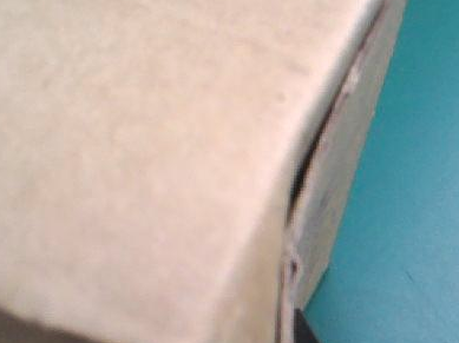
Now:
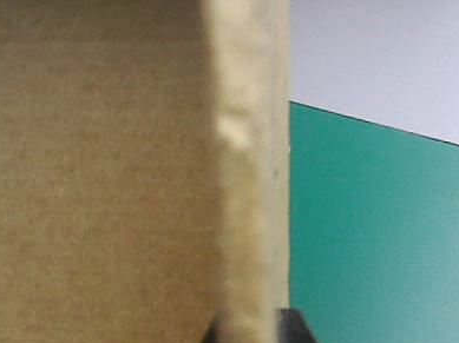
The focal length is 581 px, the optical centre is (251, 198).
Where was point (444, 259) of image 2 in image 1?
out of view
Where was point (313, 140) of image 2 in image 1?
out of view
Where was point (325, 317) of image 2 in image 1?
[444, 27]
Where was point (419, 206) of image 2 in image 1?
out of view
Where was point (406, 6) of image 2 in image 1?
out of view
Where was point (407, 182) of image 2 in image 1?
out of view
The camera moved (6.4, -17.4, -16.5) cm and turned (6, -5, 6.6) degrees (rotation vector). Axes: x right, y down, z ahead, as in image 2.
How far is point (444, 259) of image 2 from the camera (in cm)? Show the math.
Match in image 1: out of view, so can't triangulate
Depth by eye ≈ 48.8 cm
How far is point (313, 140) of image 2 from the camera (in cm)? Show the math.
Match in image 1: out of view, so can't triangulate
Depth by eye ≈ 60.4 cm
